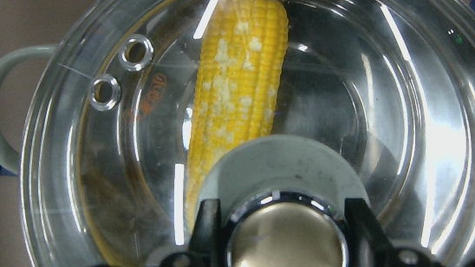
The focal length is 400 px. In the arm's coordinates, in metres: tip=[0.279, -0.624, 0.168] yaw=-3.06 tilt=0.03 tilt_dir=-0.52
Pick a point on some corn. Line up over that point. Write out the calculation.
Corn: pixel (245, 35)
Spot straight below the gripper: (281, 220)
Gap right in the image ≈ -0.017 m
Gap up in the image ≈ 0.074 m
Image right, in the arm's axes = (cos(yaw), sin(yaw)) = (cos(-3.06), sin(-3.06)) = (-0.997, -0.082)
Image up, in the arm's axes = (-sin(yaw), cos(yaw)) = (0.082, -0.997)
Move = gap right × image right + gap up × image up = -0.017 × (-0.997, -0.082) + 0.074 × (0.082, -0.997) = (0.023, -0.072) m
Target = tip + move = (0.279, -0.624) + (0.023, -0.072) = (0.302, -0.696) m
Length of the move = √(0.023² + (-0.072)²) = 0.076 m
Lined up already (within 0.02 m)? 0.076 ≥ 0.02, so no
